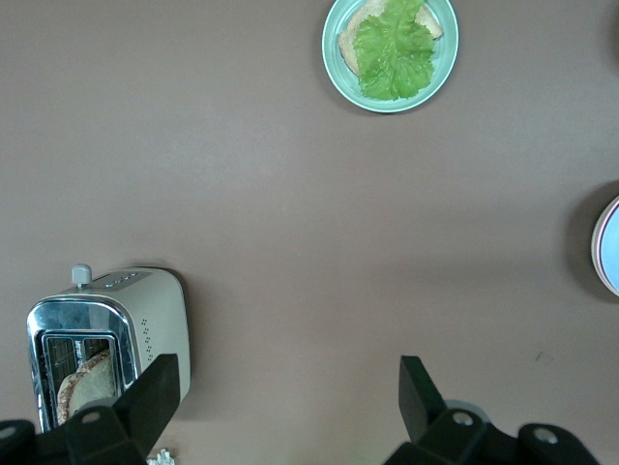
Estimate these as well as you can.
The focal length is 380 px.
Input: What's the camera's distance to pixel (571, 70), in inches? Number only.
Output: 22
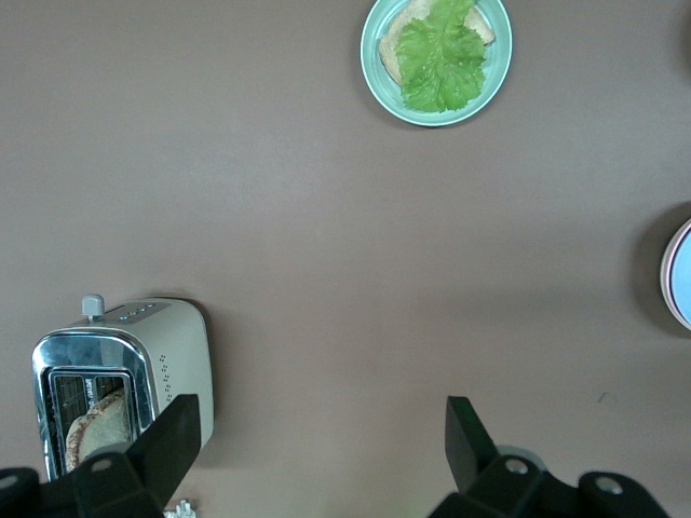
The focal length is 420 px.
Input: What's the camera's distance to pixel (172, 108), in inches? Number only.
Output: 24
